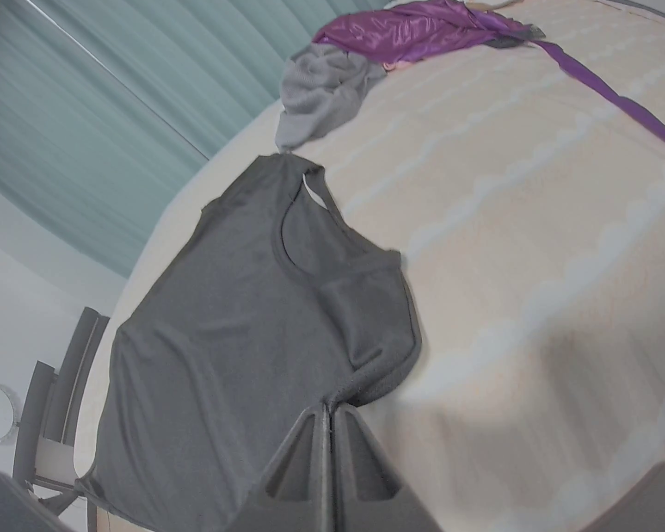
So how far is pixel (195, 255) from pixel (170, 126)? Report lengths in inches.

59

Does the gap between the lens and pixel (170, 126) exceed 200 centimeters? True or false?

False.

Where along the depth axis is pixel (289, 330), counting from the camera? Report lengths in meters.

0.16

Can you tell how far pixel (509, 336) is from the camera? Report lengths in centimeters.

9

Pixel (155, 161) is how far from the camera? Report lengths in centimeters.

138

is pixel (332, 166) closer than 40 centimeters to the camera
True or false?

True.

